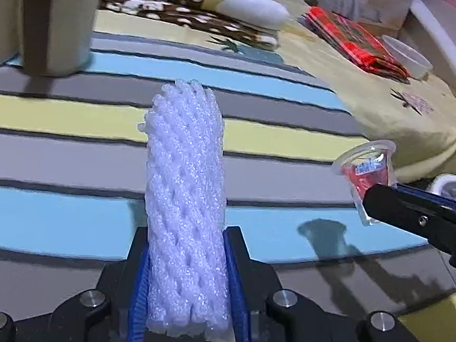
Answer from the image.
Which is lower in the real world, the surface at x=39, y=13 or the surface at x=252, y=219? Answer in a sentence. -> The one that's lower is the surface at x=252, y=219.
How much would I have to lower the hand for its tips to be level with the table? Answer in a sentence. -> To bring its tips level with the table, the hand must descend 0.053m.
